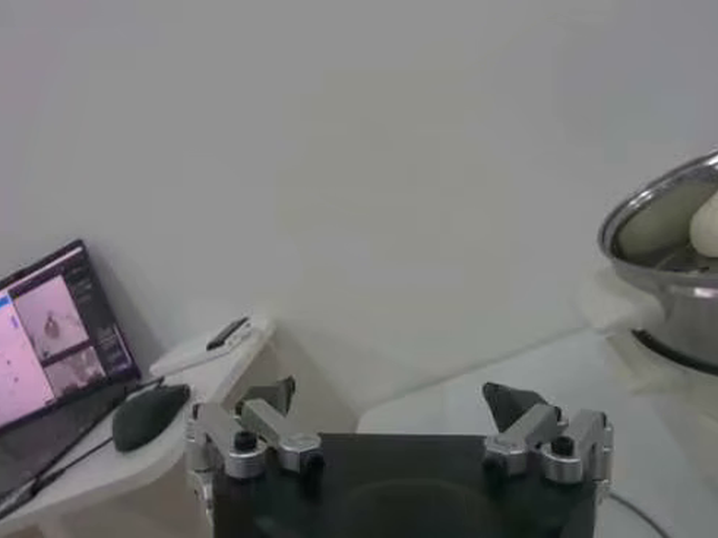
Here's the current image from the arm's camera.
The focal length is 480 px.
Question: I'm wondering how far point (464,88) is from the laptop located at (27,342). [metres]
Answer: 0.835 m or so.

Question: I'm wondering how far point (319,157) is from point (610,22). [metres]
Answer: 0.405 m or so.

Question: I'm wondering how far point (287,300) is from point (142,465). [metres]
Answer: 0.339 m or so.

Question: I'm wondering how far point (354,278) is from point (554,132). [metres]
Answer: 0.347 m or so.

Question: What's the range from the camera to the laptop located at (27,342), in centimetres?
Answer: Maybe 84.7 cm.

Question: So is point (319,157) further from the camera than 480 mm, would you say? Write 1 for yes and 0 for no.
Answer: 1

